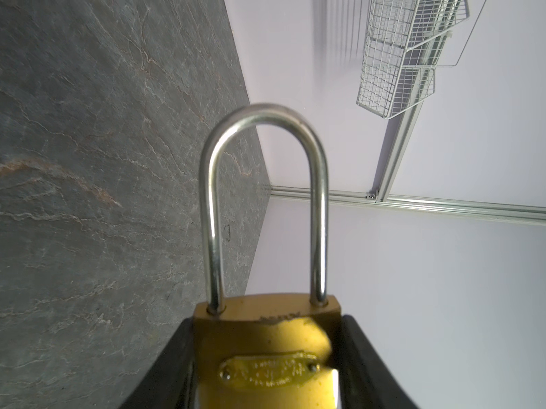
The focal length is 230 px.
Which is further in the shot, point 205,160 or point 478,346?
point 478,346

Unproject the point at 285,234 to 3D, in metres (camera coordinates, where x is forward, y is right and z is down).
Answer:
(0.812, 0.042, 0.097)

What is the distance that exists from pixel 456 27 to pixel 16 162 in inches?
24.48

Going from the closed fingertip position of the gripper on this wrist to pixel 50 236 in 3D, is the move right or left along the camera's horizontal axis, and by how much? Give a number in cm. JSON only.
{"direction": "left", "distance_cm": 18.6}

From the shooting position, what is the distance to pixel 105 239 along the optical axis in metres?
0.237

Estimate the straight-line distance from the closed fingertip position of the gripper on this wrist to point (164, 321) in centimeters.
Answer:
31.6

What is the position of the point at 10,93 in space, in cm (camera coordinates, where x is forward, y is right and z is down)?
(15.6, -19.0, -7.5)

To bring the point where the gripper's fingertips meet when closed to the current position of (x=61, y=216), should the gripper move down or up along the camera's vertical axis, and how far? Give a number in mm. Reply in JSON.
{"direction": "up", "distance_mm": 39}

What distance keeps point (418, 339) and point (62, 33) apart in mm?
853

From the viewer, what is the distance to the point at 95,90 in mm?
213

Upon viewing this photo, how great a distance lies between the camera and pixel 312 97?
0.590m

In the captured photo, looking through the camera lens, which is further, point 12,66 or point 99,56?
point 99,56

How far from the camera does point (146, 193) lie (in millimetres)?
287

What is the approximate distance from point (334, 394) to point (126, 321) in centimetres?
28.3

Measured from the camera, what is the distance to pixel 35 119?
0.171 meters

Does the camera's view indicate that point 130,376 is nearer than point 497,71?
Yes

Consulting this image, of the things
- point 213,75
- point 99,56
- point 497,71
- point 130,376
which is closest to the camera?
point 99,56

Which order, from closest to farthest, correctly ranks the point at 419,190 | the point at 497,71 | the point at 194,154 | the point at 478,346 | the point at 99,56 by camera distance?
the point at 99,56 → the point at 194,154 → the point at 497,71 → the point at 478,346 → the point at 419,190

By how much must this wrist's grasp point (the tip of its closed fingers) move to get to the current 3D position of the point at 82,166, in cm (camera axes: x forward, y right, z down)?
(11.3, -17.5, -8.3)

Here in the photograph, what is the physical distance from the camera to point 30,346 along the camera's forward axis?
18.2 cm

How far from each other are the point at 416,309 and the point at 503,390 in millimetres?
211

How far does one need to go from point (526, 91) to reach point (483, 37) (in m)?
0.160

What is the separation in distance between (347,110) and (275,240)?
437 mm

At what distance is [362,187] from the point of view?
82.3 cm

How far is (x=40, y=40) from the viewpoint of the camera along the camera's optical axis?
0.557 ft

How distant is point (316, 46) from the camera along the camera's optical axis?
496mm

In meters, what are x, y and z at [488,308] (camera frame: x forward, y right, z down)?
(0.641, 0.570, 0.258)
